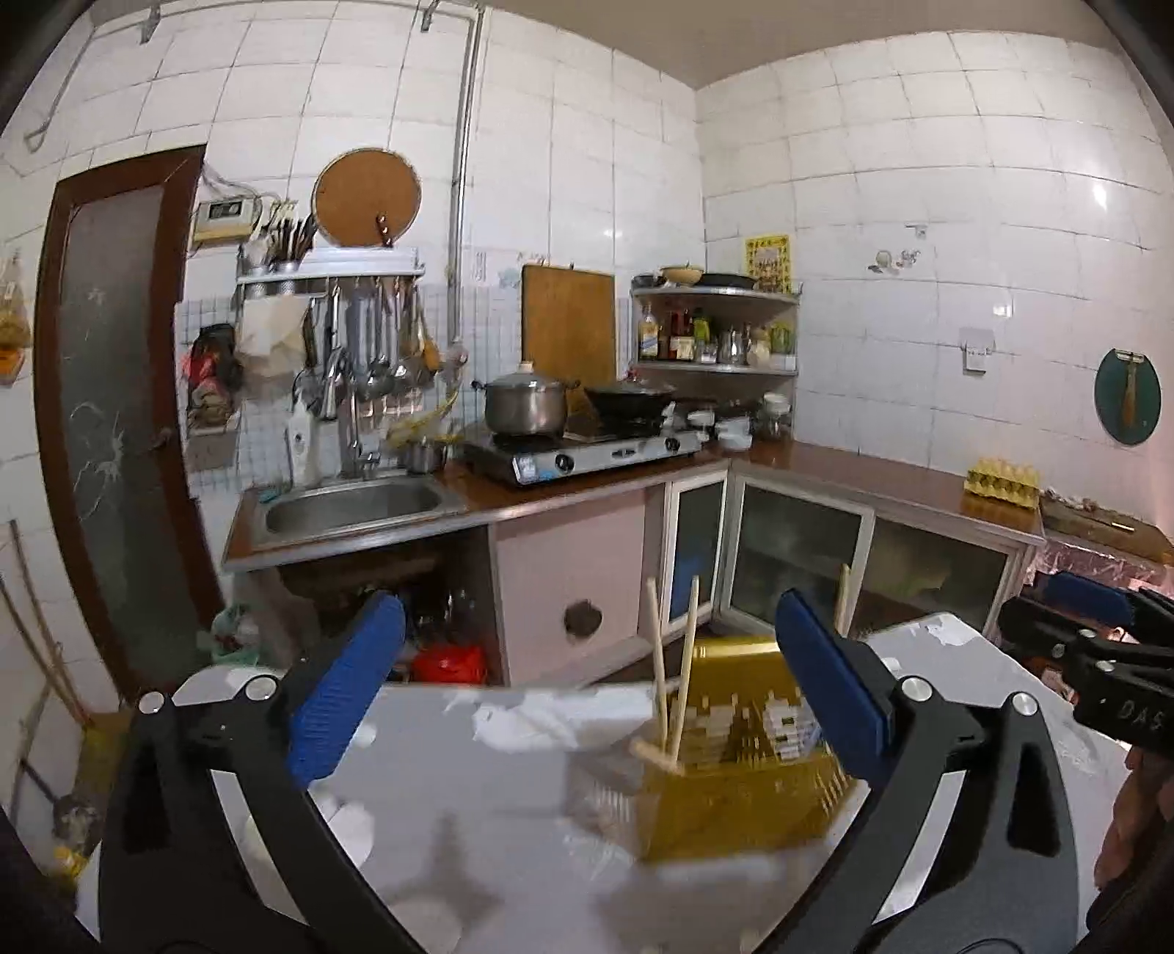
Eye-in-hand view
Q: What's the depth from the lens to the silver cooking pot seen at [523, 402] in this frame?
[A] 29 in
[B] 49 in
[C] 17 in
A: B
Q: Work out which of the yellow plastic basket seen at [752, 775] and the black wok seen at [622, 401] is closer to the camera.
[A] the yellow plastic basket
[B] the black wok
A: A
